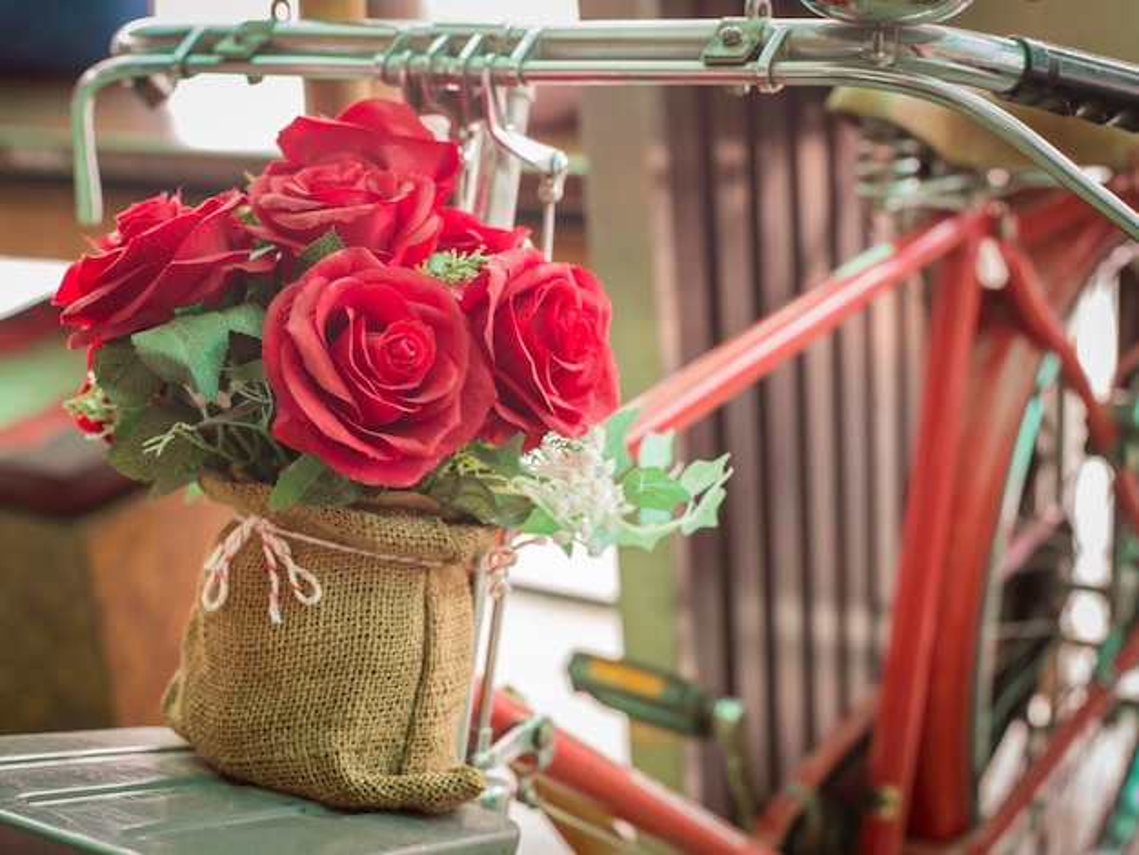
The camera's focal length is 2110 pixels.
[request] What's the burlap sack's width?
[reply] around 0.127 meters
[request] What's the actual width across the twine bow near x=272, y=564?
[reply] around 0.048 meters
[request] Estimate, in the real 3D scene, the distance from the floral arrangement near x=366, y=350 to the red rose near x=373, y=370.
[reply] around 0.008 meters
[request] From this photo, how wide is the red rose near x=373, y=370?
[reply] around 0.090 meters
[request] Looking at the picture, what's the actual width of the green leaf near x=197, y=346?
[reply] around 0.035 meters
